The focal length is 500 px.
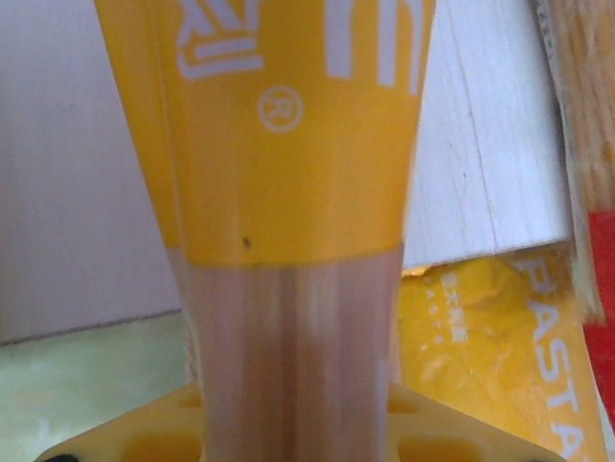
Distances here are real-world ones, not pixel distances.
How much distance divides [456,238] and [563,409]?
95 millimetres

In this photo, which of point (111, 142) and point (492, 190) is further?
point (492, 190)

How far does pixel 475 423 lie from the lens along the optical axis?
0.074 m

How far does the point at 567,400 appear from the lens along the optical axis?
189 millimetres

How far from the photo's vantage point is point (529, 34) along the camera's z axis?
151 millimetres

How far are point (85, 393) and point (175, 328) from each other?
1.54 inches

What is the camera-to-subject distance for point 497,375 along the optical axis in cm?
18.3

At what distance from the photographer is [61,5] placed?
0.125 metres

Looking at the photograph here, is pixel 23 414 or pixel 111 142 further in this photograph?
pixel 23 414

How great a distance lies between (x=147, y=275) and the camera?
4.94 inches

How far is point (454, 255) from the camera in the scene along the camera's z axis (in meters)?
0.142

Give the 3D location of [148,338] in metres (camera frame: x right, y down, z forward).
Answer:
(-0.060, 0.040, 0.186)

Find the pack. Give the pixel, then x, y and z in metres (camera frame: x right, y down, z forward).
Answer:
(295, 106), at (-0.001, -0.013, 0.052)

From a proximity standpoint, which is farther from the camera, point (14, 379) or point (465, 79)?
point (14, 379)

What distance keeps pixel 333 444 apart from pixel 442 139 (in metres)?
0.107

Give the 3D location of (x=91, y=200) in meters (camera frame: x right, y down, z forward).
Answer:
(-0.055, -0.008, 0.124)

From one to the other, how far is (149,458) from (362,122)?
5.4cm

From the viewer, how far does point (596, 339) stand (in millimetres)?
142
